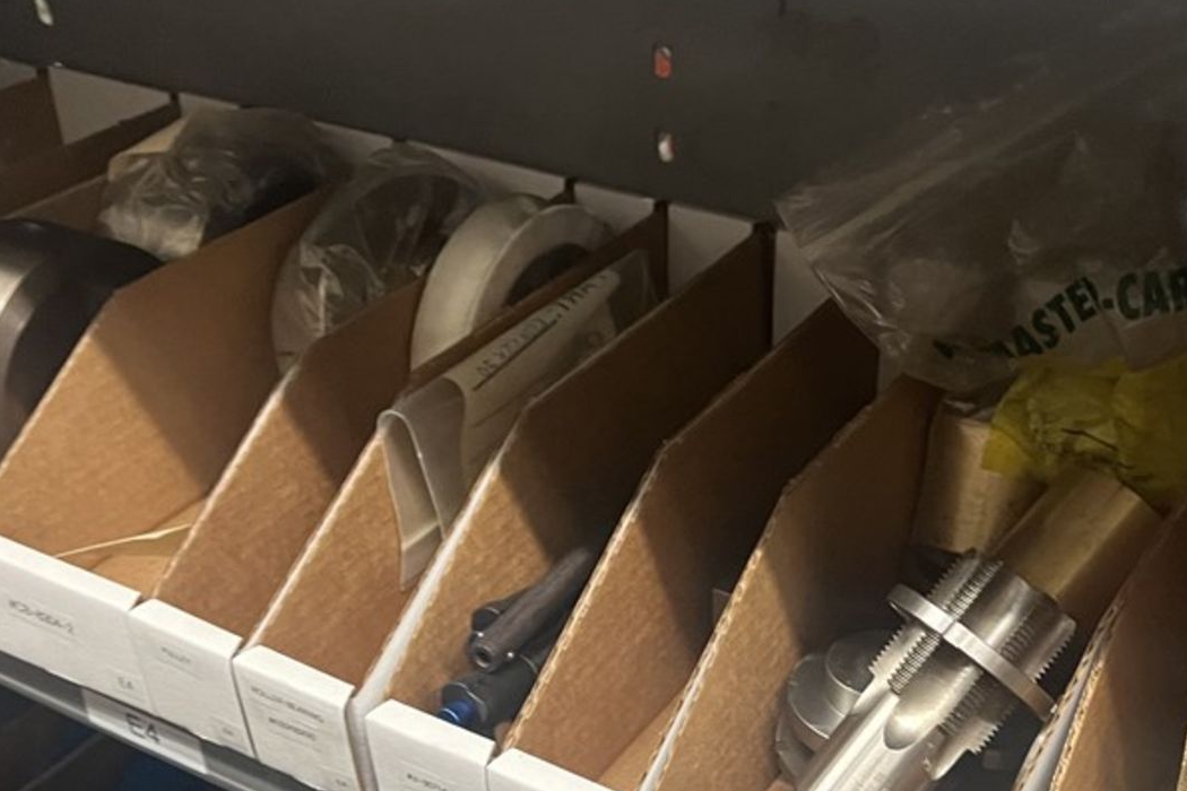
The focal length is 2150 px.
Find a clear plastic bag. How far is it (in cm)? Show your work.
Position in the image: (1051, 248)
Edges: (995, 469), (1112, 18)
Size in pixels = √((1112 − 995)² + (469 − 18)²) = 466 px
True size ≈ 14.5 cm
Distance from the camera = focal length × true size / size in pixels = 2150 × 14.5 / 466 = 66.9 cm
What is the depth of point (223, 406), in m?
0.799
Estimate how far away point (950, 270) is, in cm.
67.4
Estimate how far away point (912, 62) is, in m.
0.708
